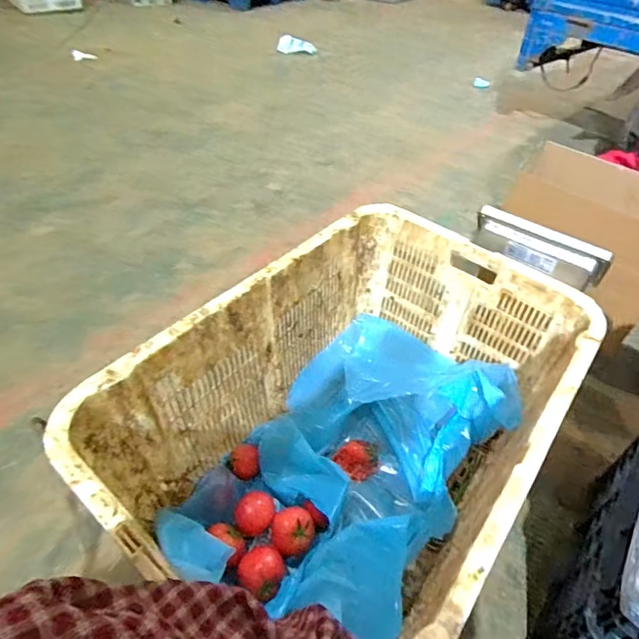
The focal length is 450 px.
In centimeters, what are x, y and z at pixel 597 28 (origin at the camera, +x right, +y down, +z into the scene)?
(104.8, -109.7, 156.3)

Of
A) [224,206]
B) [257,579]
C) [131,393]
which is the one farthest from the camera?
[224,206]

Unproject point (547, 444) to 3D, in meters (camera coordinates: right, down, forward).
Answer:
(0.271, 0.147, 0.518)

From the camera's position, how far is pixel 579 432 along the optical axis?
100.2 centimetres

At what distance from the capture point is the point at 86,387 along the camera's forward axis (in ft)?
1.83

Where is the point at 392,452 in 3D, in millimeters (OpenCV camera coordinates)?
(145, 256, 874)

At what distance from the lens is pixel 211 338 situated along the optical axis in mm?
673

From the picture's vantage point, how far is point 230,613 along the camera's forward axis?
26.5cm

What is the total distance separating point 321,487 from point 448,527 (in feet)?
0.71

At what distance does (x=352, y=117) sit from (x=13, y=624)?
86.57 inches

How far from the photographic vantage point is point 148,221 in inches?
60.51

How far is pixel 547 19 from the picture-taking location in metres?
1.63

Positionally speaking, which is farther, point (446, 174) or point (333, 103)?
point (333, 103)

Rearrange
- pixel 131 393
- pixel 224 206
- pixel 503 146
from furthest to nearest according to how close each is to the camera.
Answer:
pixel 503 146, pixel 224 206, pixel 131 393

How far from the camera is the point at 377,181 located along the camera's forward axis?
1696 mm

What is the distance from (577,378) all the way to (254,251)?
102.2 cm

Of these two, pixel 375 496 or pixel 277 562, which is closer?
pixel 277 562

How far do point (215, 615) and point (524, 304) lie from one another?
698mm

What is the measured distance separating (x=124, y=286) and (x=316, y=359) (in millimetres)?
652

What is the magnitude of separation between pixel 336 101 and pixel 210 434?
1.98m

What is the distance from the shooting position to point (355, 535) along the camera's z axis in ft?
2.25

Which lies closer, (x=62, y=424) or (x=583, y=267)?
(x=62, y=424)

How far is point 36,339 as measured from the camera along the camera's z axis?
111.5 cm
